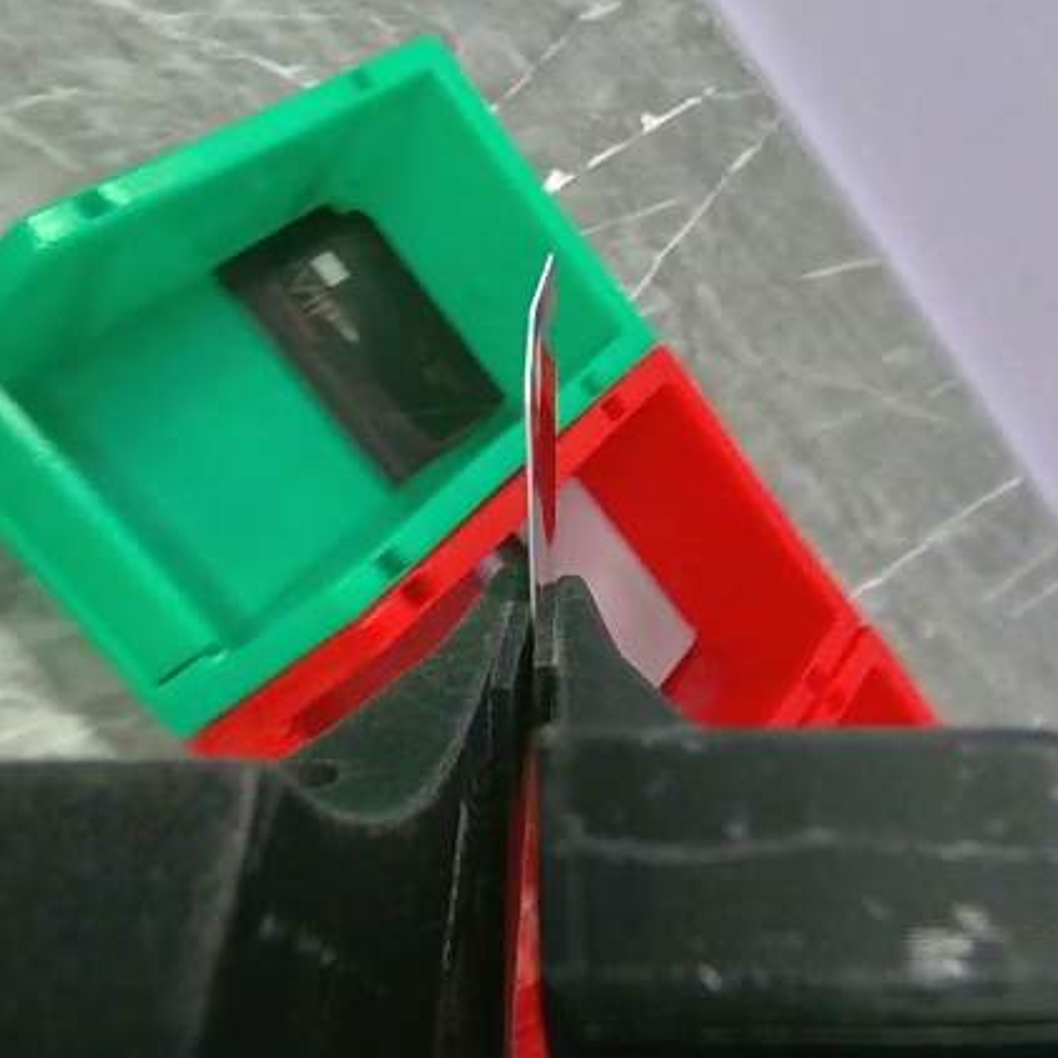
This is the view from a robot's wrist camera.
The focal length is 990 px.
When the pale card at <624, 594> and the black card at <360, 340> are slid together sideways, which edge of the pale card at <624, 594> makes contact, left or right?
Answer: left
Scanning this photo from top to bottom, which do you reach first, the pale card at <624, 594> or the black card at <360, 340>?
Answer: the black card
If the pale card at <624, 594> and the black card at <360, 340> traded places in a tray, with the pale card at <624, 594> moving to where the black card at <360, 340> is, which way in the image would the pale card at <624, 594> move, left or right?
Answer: left
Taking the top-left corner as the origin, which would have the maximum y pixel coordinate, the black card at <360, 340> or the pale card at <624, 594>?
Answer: the pale card
